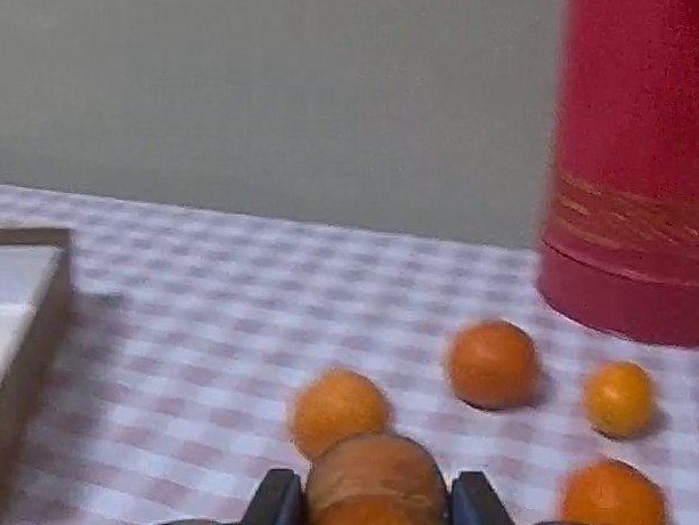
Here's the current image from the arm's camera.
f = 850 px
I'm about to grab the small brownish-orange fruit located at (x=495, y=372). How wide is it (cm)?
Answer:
roughly 4 cm
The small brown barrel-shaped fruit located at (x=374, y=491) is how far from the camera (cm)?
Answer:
Depth: 13 cm.
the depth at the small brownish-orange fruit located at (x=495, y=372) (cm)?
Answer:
Depth: 37 cm.
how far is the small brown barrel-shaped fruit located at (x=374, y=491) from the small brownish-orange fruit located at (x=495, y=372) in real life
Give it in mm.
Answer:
Roughly 245 mm in a straight line.
